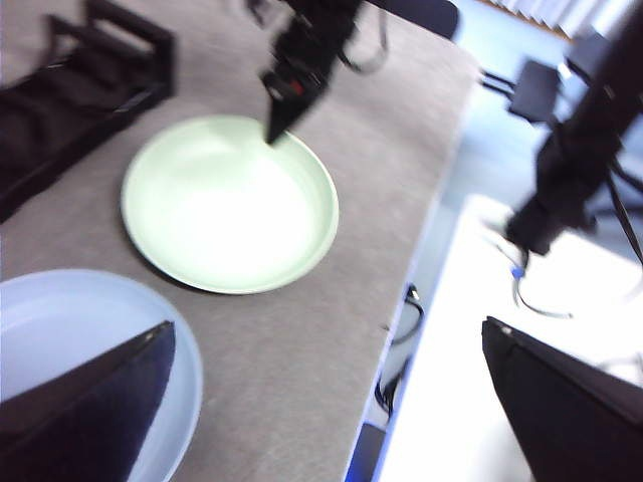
Query: For my depth test, please say which of the blue plate seen at <70, 342> and the rack seen at <75, 81> is the farther object.
Result: The rack.
Query: Need the closer of point <598, 440> and point <104, 153> to the camera.
Result: Point <598, 440>.
Query: How much further away from here is point <468, 319> than point <109, 363>?
Result: About 36.5 cm.
Query: Given point <270, 172> and point <98, 393>, return the one closer to the camera.
Result: Point <98, 393>.
Query: For the log: distance between the blue plate seen at <70, 342> and the rack seen at <75, 81>?
Result: About 29.9 cm.
Query: So how far is point <598, 440> from point <468, 319>?
Result: About 39.5 cm.
Query: Where along the depth axis is point <87, 379>, counting from the camera?
Result: About 9.5 cm.
